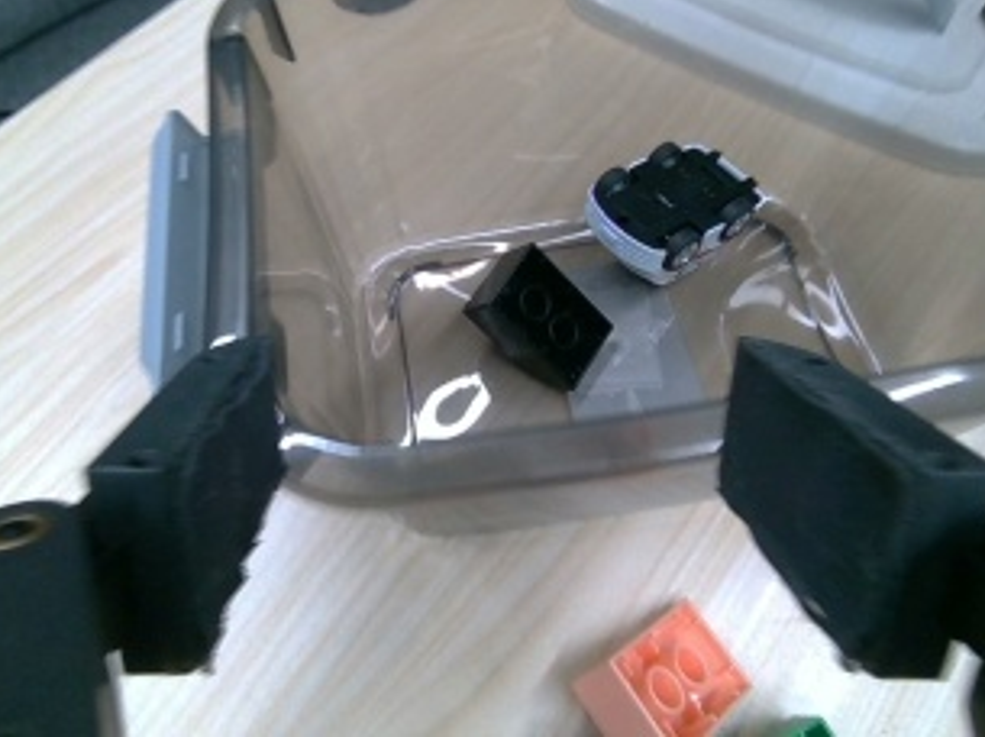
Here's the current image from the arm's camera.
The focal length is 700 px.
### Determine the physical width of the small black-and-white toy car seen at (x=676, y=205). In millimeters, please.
43 mm.

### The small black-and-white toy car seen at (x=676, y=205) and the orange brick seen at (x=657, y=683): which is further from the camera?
The small black-and-white toy car.

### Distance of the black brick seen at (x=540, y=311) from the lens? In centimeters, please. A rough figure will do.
26 cm.

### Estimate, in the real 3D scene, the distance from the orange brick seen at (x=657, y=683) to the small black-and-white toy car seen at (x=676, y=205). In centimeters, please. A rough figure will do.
16 cm.

